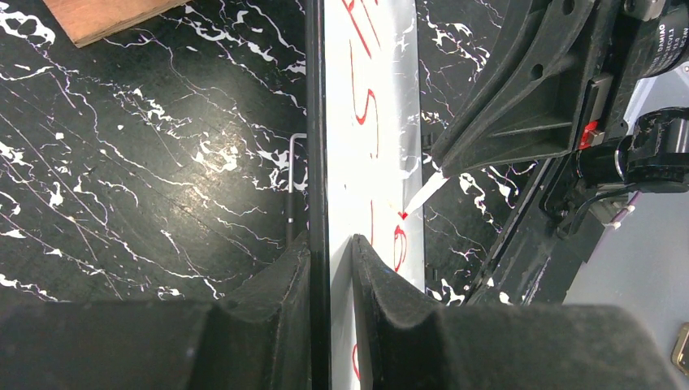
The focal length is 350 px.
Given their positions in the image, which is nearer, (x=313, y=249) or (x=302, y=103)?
(x=313, y=249)

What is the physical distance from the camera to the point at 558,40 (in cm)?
17.7

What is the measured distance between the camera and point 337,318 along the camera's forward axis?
0.388 ft

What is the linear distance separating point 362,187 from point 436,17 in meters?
0.36

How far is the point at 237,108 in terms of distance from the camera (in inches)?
13.86

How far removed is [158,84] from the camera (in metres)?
0.33

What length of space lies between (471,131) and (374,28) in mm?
86

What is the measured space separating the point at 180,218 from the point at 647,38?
35.7 cm

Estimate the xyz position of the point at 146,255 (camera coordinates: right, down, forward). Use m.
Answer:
(-0.177, 0.053, 0.322)

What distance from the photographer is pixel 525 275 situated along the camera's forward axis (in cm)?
45.7

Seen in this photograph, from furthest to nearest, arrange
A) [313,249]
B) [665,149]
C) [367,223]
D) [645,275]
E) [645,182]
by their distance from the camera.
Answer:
[645,275] > [645,182] > [665,149] > [367,223] > [313,249]

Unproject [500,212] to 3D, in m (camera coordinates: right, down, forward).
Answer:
(0.207, 0.018, 0.448)

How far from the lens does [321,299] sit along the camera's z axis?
0.366 feet

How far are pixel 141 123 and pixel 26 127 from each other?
0.09 m

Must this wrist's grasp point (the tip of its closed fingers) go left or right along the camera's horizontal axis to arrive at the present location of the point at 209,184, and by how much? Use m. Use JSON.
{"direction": "left", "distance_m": 0.123}

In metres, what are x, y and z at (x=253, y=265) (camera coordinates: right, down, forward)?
(-0.084, 0.067, 0.351)

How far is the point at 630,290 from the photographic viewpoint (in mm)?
515

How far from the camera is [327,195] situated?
117 millimetres

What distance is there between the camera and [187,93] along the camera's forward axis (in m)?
0.34

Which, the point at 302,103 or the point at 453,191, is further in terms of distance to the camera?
the point at 453,191

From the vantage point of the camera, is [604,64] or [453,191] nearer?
[604,64]

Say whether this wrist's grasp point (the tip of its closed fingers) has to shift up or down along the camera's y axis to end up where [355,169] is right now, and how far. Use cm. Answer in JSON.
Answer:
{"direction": "up", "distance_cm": 3.0}

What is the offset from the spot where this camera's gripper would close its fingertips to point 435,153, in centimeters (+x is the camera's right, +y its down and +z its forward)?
(7.0, -4.9, 9.4)

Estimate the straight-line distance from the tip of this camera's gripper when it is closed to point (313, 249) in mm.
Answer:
33

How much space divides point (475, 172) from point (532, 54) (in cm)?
26.0

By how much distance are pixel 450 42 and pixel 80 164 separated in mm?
423

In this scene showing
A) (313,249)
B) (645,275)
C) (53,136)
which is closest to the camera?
(313,249)
